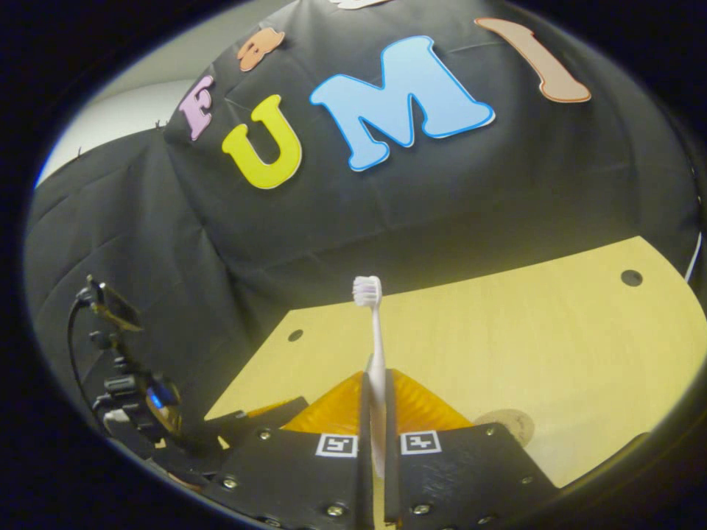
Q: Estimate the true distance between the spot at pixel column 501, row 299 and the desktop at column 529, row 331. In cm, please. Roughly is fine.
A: 12 centimetres
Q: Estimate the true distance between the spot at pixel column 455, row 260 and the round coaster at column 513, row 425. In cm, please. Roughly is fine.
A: 44 centimetres
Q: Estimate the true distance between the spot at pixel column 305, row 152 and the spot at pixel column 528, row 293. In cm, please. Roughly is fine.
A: 67 centimetres
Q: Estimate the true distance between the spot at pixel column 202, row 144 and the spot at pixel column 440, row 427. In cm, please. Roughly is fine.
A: 112 centimetres
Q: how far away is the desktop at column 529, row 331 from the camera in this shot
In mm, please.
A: 297 millimetres
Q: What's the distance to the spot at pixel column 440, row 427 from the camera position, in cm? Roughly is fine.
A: 7 centimetres
